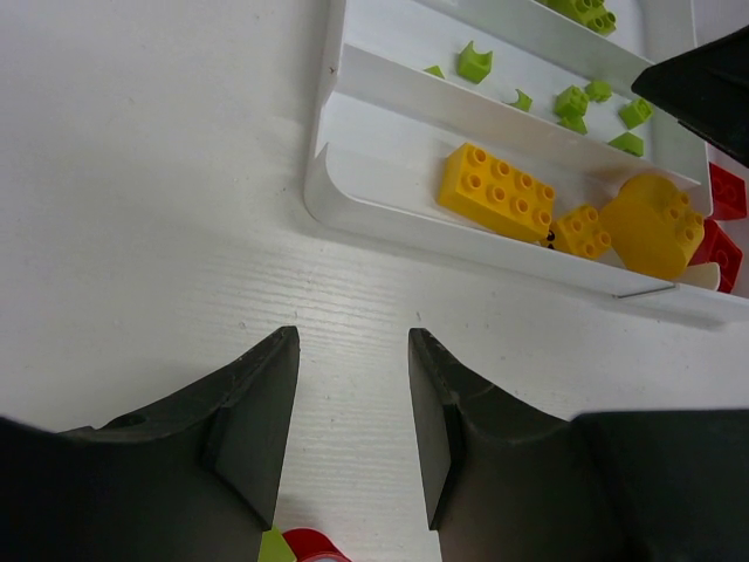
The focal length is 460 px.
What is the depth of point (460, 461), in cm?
7.0
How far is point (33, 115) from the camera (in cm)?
18.4
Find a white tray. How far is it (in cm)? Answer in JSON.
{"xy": [391, 120], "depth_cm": 25.3}
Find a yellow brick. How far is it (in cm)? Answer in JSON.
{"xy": [485, 190], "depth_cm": 24.5}
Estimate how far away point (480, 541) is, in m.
0.068
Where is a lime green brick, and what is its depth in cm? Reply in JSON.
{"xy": [474, 64], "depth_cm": 27.0}
